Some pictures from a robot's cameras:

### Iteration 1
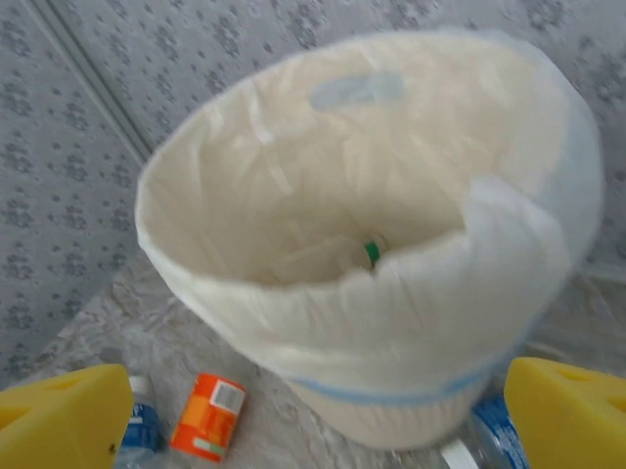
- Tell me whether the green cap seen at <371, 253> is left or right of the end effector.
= right

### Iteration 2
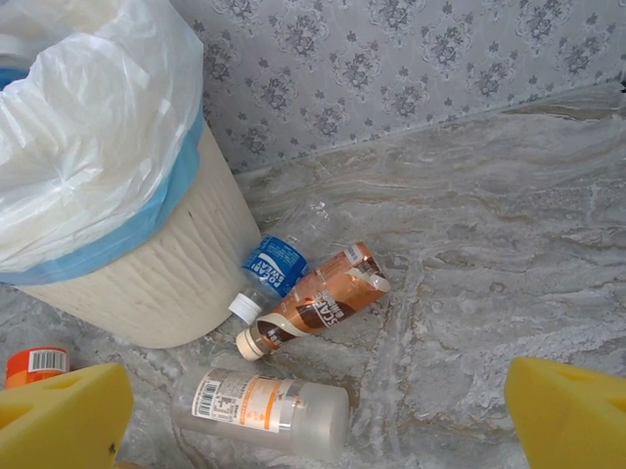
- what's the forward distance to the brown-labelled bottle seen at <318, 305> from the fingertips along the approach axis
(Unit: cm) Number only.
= 23.1

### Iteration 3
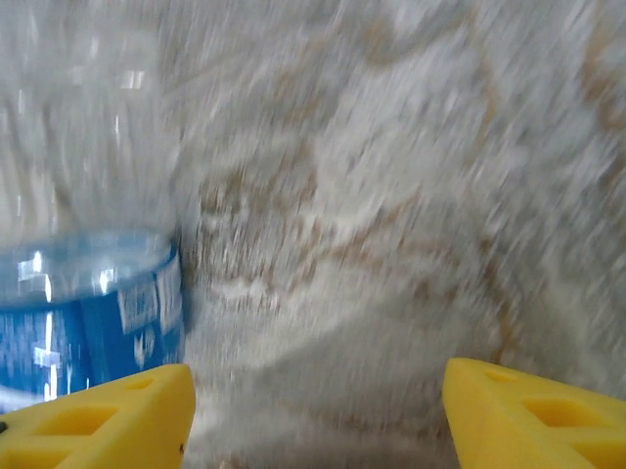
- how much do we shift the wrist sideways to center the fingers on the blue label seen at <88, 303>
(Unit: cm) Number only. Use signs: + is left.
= +6.1
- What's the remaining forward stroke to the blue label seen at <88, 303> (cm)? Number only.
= 1.4
